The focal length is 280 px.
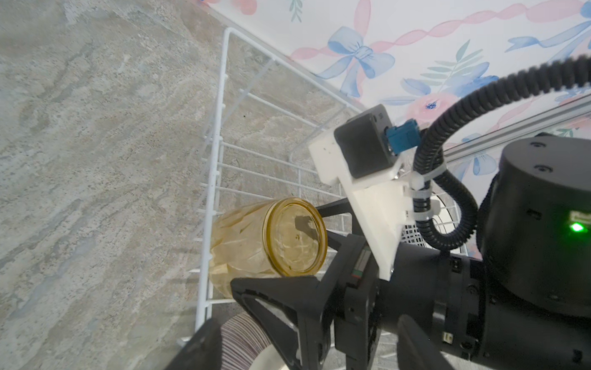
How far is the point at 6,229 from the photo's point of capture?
209 mm

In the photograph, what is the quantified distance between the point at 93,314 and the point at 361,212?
217 mm

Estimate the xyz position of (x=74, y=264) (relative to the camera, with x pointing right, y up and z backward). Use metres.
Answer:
(-0.169, -0.056, -0.228)

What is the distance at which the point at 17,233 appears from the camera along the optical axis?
0.212m

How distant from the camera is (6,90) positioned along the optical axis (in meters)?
0.227

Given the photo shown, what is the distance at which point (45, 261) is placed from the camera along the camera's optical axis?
0.218 metres

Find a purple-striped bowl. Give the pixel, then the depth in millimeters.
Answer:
(245,361), 226 millimeters

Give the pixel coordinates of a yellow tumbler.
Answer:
(262, 238)

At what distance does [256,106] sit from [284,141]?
0.197 ft

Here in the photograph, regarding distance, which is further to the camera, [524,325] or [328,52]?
[328,52]

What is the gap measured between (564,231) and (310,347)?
12.9cm

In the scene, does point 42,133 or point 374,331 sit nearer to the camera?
point 374,331

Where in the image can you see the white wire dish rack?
(224,87)

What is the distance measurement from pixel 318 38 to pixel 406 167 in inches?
15.05

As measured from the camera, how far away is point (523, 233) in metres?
0.118

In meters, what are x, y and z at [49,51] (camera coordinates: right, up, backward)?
(-0.214, 0.109, -0.251)

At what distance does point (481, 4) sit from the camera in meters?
0.412

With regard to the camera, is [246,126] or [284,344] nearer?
[284,344]

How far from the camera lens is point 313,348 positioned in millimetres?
158

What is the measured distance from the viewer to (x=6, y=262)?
0.672 feet
